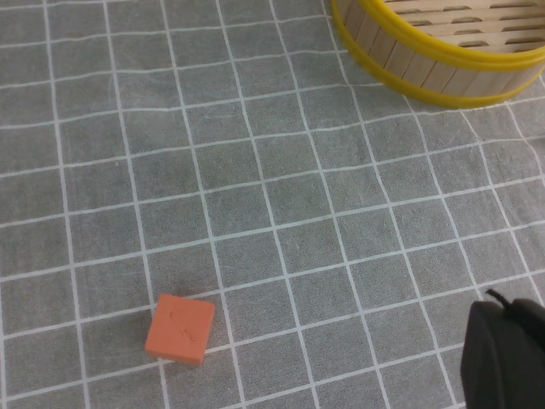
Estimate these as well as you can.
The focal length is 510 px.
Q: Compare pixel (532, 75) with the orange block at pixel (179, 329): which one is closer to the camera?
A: the orange block at pixel (179, 329)
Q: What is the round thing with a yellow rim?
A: A basket-like container
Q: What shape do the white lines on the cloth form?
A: A grid of squares
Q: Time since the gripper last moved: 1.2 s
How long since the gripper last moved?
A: The gripper last moved 1.2 s ago.
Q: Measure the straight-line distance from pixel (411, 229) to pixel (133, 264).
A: around 215 mm
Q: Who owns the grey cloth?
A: The photo doesn't show who owns the grey cloth.
